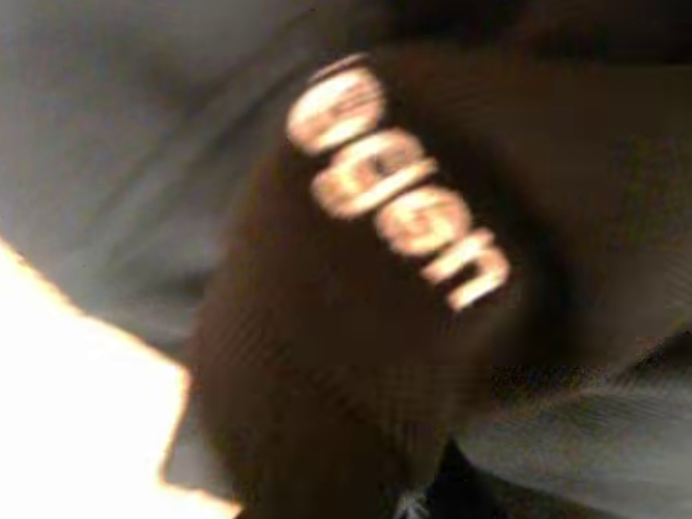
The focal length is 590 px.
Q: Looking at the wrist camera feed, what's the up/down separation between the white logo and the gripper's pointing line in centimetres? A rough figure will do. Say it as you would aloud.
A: Up by four centimetres
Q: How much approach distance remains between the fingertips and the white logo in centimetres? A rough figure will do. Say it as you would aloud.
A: Two centimetres
